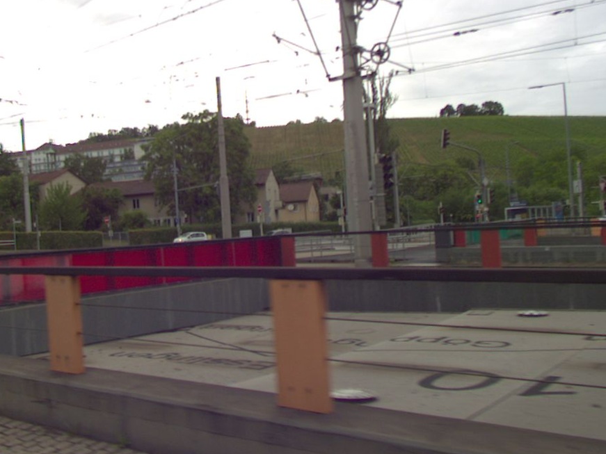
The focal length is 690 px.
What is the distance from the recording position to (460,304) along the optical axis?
12.5m

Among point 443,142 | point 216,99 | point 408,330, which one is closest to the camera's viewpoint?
point 408,330

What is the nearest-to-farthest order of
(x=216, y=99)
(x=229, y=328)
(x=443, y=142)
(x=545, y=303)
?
(x=229, y=328) < (x=545, y=303) < (x=216, y=99) < (x=443, y=142)

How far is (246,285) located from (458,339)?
594 centimetres

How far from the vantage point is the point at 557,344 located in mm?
7579

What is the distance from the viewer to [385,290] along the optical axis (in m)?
13.2

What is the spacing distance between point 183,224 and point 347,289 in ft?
204

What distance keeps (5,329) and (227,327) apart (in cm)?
353

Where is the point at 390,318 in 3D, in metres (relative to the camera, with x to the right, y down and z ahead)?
(1.34, 1.39, 11.24)

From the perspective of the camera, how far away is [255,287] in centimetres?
1376

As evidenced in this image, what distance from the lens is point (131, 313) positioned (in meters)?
10.9

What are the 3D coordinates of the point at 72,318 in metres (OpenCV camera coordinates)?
(-3.39, 1.31, 9.87)

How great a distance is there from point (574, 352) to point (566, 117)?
48.7m

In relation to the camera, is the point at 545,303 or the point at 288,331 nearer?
the point at 288,331

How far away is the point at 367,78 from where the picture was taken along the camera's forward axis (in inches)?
736

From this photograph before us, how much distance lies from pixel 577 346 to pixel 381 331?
289 cm

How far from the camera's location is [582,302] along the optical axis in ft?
37.8

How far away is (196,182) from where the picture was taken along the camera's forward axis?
7815cm

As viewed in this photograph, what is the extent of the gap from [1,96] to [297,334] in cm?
1506

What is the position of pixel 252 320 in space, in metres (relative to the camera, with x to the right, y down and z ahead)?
(-0.86, 1.52, 11.61)

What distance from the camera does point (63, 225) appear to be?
2699 inches

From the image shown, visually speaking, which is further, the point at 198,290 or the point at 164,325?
the point at 198,290
